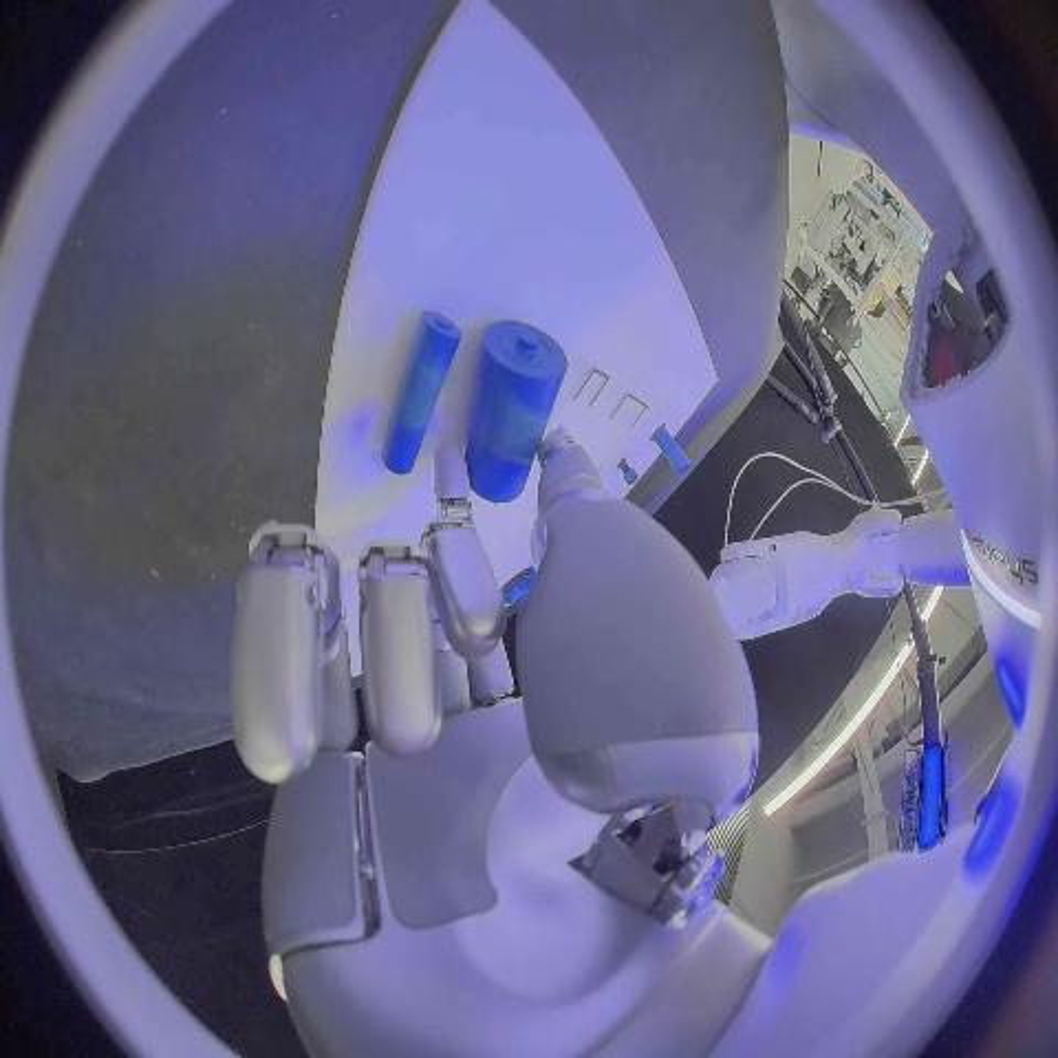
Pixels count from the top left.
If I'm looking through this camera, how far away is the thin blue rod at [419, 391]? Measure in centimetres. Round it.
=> 9 cm.
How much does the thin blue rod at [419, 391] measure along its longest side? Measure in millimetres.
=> It's 49 mm long.
